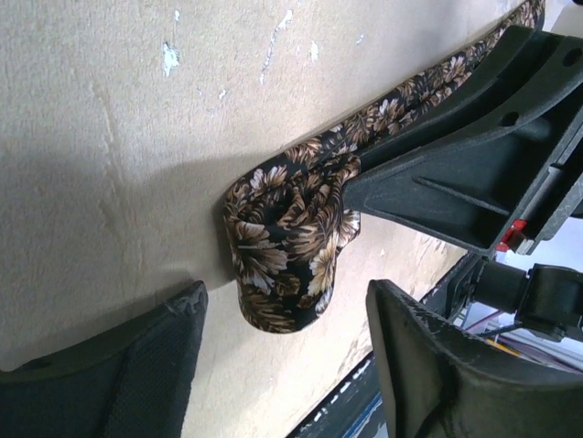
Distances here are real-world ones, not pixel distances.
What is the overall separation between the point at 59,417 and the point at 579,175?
0.654ft

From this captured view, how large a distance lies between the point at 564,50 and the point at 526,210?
0.232ft

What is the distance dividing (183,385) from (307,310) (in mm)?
49

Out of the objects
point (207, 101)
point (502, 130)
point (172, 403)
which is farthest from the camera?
point (502, 130)

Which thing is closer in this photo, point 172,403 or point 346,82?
point 172,403

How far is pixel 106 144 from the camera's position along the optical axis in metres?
0.113

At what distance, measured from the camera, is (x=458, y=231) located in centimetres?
19.0

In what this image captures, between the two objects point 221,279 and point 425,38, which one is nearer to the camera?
point 221,279

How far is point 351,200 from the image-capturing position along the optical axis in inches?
7.07

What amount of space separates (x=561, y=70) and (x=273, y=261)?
14.1cm

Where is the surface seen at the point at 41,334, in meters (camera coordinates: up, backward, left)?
(-0.033, -0.114, 0.070)

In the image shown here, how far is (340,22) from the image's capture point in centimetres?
17.5

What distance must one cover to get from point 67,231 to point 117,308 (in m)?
0.032

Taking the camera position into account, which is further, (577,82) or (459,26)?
(459,26)

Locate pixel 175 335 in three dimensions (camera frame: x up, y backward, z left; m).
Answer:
(-0.033, -0.113, 0.033)

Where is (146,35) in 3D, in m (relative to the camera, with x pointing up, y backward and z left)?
(0.051, -0.113, 0.040)

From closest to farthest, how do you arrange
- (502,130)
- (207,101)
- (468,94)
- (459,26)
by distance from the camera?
(207,101), (502,130), (468,94), (459,26)

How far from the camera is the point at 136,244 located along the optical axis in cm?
12.9

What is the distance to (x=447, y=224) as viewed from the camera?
0.190m

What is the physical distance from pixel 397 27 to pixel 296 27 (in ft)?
0.284

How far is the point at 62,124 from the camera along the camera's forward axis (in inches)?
4.06

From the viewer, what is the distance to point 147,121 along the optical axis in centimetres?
12.0

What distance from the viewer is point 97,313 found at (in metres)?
0.126
